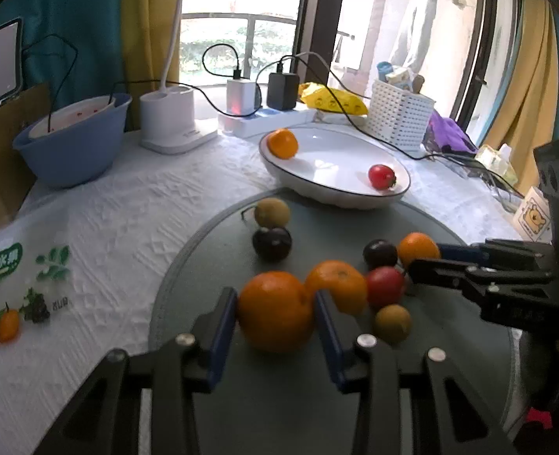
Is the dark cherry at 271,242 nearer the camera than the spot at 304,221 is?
Yes
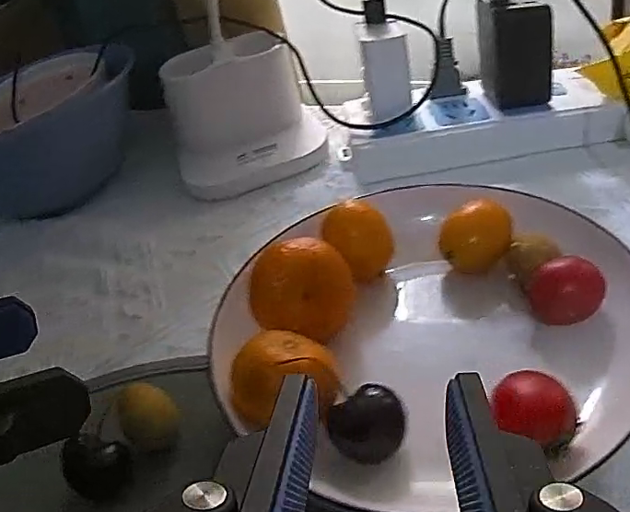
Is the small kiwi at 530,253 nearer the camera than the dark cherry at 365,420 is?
No
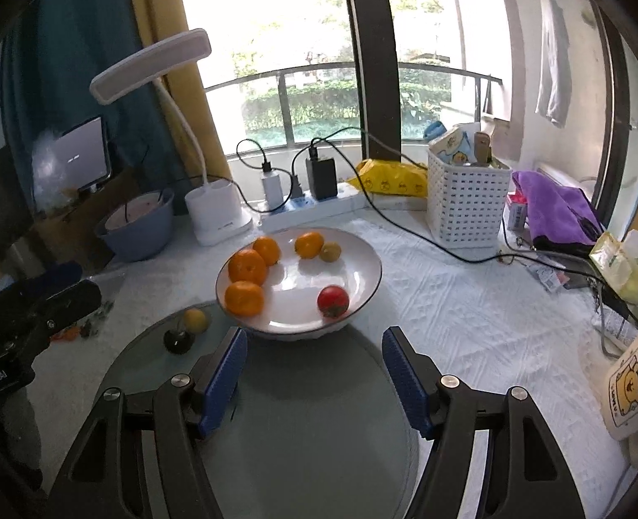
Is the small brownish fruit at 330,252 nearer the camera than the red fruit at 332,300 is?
No
